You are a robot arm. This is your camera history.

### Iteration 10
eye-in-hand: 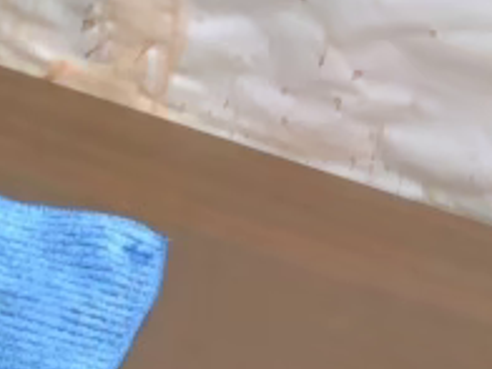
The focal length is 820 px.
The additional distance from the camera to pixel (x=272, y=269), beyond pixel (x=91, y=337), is 100 mm.
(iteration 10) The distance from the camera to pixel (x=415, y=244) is 551 mm.
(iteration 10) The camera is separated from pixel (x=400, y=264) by 523 mm.

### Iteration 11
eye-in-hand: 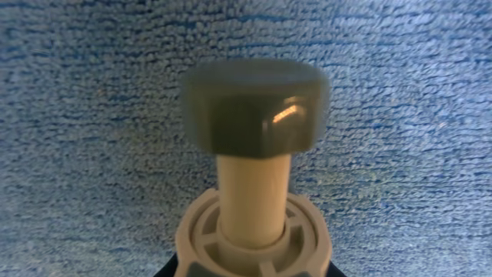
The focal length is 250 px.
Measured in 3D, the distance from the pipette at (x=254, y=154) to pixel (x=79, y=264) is 122 mm.
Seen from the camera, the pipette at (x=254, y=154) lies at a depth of 69 mm.
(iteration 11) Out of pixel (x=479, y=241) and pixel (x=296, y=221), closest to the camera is pixel (x=296, y=221).
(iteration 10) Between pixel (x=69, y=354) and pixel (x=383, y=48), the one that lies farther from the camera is pixel (x=383, y=48).
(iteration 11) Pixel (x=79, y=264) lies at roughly 128 mm from the camera.
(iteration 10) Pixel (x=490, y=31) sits 573 mm from the camera.
